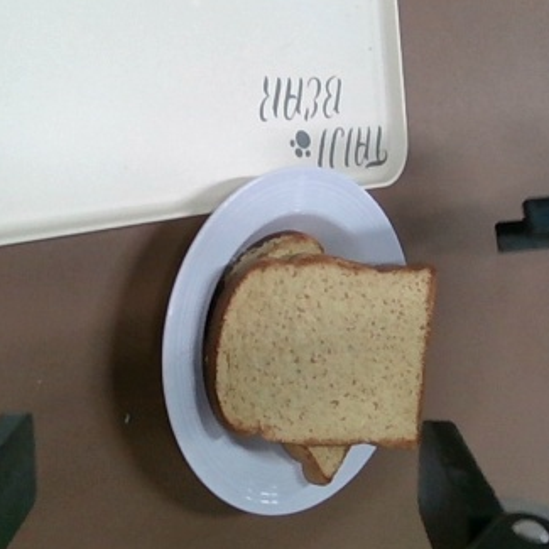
- How far is the fingertip position from the cream bear tray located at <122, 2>?
- 28.3 centimeters
- How far is the fingertip position from the bread located at <318, 337>?
- 22.6 centimeters
- How far is the fingertip position from the plate located at <250, 472>?
- 25.2 centimeters
